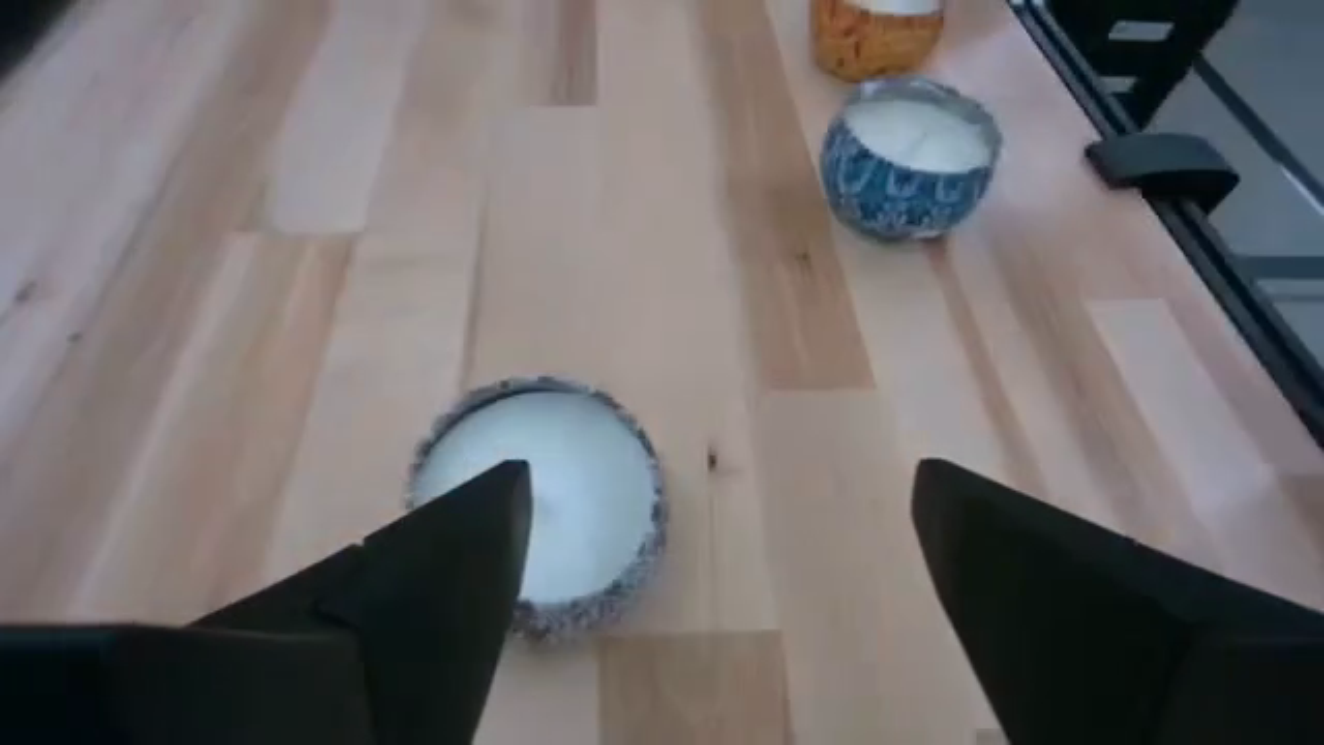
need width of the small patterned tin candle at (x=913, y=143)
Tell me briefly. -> About 2.3 in, judging by the image.
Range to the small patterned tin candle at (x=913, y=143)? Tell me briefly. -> Around 9.0 in.
